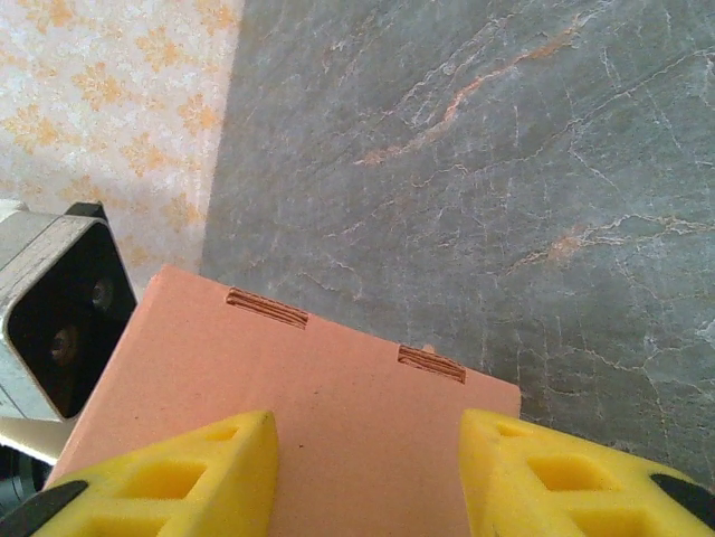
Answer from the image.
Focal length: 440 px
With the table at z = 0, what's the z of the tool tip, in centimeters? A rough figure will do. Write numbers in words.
Thirteen centimetres.

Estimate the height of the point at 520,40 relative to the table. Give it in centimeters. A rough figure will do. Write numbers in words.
Zero centimetres.

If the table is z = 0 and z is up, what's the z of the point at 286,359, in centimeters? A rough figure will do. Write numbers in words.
Fourteen centimetres.

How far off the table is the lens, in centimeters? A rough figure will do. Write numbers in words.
Nineteen centimetres.

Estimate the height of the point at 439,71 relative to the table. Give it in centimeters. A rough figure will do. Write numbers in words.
Zero centimetres.

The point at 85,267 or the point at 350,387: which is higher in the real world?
The point at 85,267.

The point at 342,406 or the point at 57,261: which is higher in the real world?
The point at 57,261.

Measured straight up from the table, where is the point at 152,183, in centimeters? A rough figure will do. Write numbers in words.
Seven centimetres.

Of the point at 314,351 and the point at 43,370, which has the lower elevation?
The point at 314,351.

